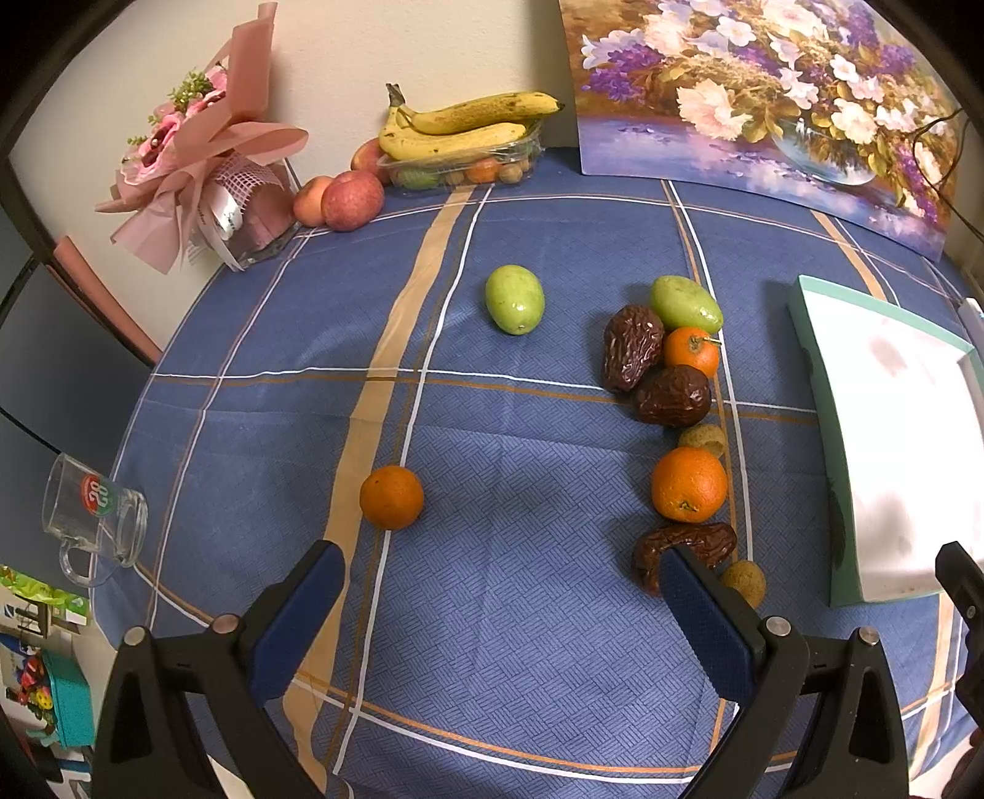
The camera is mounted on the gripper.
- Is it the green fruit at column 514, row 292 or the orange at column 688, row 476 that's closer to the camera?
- The orange
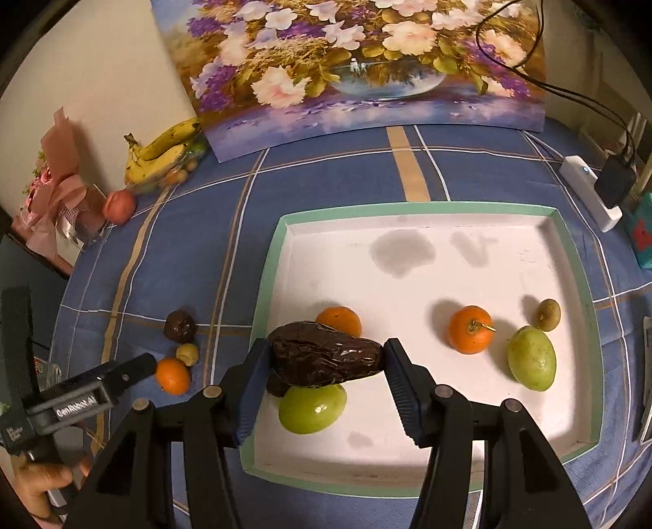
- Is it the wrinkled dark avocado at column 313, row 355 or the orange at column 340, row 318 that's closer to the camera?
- The wrinkled dark avocado
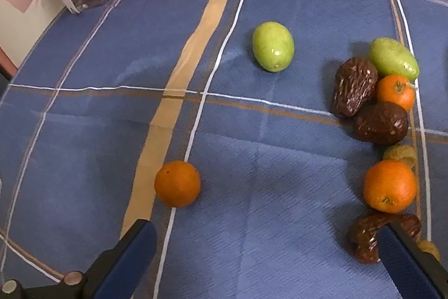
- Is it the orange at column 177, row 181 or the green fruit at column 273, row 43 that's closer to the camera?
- The orange
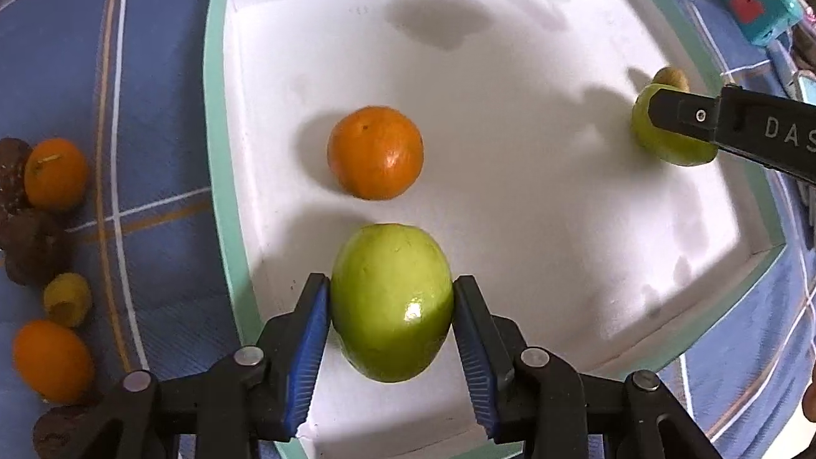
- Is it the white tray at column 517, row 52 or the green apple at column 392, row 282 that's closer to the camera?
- The green apple
